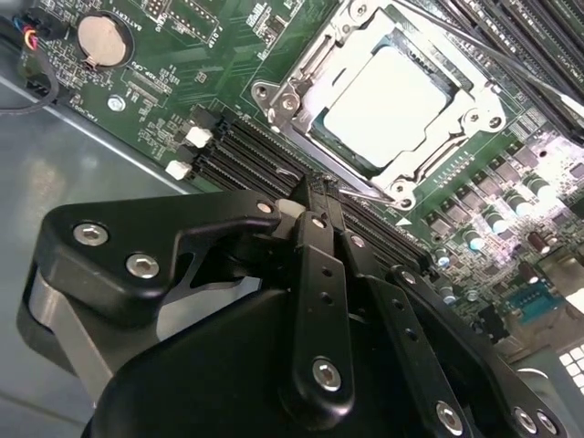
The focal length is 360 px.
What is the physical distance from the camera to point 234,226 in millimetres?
99

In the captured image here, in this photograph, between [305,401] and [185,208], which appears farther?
[185,208]

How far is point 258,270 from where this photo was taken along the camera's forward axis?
0.369 ft

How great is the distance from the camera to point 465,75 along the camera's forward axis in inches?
6.10

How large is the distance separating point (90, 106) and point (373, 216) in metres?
0.152

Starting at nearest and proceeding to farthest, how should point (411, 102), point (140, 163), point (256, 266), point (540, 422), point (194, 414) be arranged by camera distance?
point (194, 414) < point (540, 422) < point (256, 266) < point (411, 102) < point (140, 163)

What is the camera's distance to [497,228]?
189 mm

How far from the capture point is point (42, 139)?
154 mm

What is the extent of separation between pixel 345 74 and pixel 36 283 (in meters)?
0.133

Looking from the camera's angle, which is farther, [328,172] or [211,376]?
[328,172]

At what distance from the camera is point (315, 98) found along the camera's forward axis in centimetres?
15.8

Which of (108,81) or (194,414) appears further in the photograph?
(108,81)

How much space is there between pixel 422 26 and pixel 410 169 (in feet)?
0.205

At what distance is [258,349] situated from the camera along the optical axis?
0.070m

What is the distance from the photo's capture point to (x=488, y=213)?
193 millimetres

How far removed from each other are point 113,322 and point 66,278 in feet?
0.039

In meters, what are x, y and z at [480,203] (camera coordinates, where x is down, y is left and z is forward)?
(-0.007, -0.096, 0.183)

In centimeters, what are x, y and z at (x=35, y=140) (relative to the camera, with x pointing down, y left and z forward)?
(-3.3, 10.8, 15.2)

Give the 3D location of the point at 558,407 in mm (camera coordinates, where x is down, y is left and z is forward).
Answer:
(97, -137, 183)

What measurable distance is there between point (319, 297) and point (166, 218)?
0.132 feet

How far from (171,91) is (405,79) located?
10.5 cm

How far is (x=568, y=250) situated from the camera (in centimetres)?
20.2

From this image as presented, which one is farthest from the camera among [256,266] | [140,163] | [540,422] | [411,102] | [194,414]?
[140,163]
